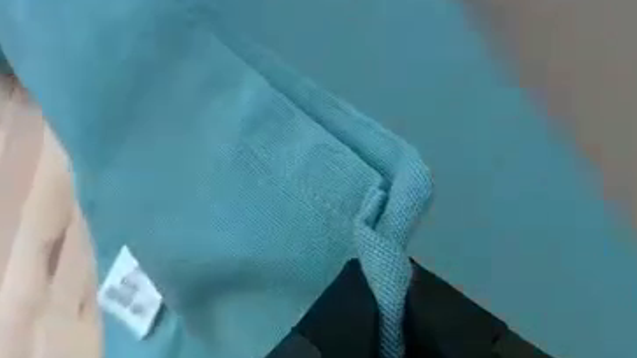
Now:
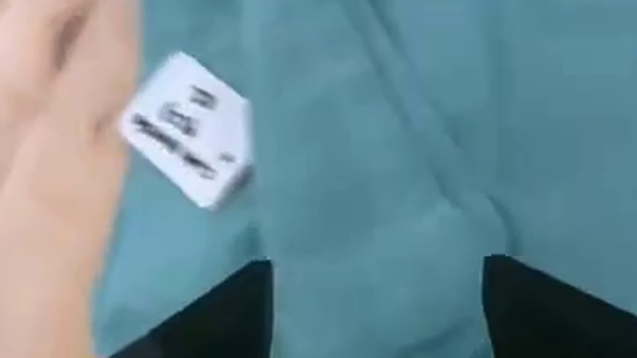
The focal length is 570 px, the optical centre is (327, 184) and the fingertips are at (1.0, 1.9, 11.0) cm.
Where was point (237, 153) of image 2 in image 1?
[157, 296]
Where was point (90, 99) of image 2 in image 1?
[74, 289]
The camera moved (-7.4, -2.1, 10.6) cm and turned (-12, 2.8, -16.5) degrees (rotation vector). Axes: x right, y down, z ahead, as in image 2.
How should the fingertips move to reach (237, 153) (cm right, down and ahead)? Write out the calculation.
In image 1: (157, 296)
Lens distortion: small
Without the rotation = (157, 296) rotated by (12, -2.8, 16.5) degrees = (120, 121)
Shift in x = 120 − 237 = -117 px
Pixels from centre = 120 − 327 = -207 px
Depth = (focal length × move right − pixels from centre × move ahead) / shift = (570 × (-7.4) − (-207) × 10.6) / (-117) = (-4218 − (-2194.2)) / (-117) = -2023.8 / (-117) = 17.3 cm
Right of the camera = (x − centre x) × depth / focal length = (237 − 327) × 17.3 / 570 = -2.7 cm
Down from the camera = (y − centre y) × depth / focal length = (153 − 184) × 17.3 / 570 = -0.9 cm
From the fingertips = (right, down, depth) − fingertips = (-2.7, -0.9, 17.3) − (1.0, 1.9, 11.0) = (-3.7, -2.8, 6.3) cm
Between the fingers? no
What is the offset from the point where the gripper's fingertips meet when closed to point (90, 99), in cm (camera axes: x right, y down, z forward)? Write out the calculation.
In image 1: (74, 289)
Lens distortion: small
Without the rotation = (74, 289) rotated by (12, -2.8, 16.5) degrees = (38, 90)
Shift in x = 38 − 90 = -52 px
Pixels from centre = 38 − 327 = -289 px
Depth = (focal length × move right − pixels from centre × move ahead) / shift = (570 × (-7.4) − (-289) × 10.6) / (-52) = (-4218 − (-3063.4)) / (-52) = -1154.6 / (-52) = 22.2 cm
Right of the camera = (x − centre x) × depth / focal length = (90 − 327) × 22.2 / 570 = -9.2 cm
Down from the camera = (y − centre y) × depth / focal length = (99 − 184) × 22.2 / 570 = -3.3 cm
From the fingertips = (right, down, depth) − fingertips = (-9.2, -3.3, 22.2) − (1.0, 1.9, 11.0) = (-10.2, -5.2, 11.2) cm
Between the fingers? no
